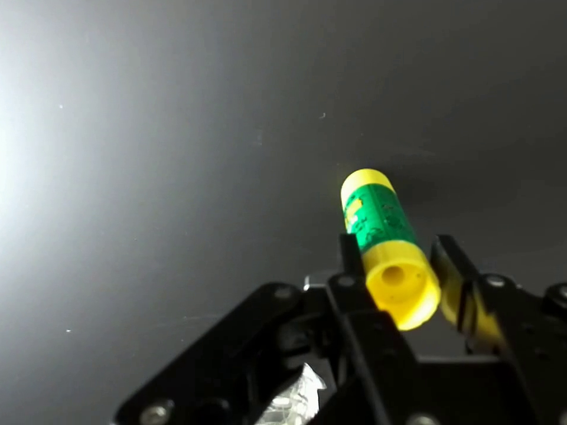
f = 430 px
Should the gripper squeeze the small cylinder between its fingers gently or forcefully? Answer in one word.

Gently

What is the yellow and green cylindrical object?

It looks like a glue stick.

What distance is the black table seen at [205, 177] from the camera at? Report lengths in centimetres. Number only.

26.6

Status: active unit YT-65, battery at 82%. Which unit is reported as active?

The active unit is YT-65.

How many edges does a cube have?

A cube has twelve edges.

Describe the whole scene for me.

A black gripper reaches in from the bottom of the view, with a small yellow and green cylinder between its fingers. Behind it is a plain dark surface with a few small specks, and a bright glare lights up the left side.

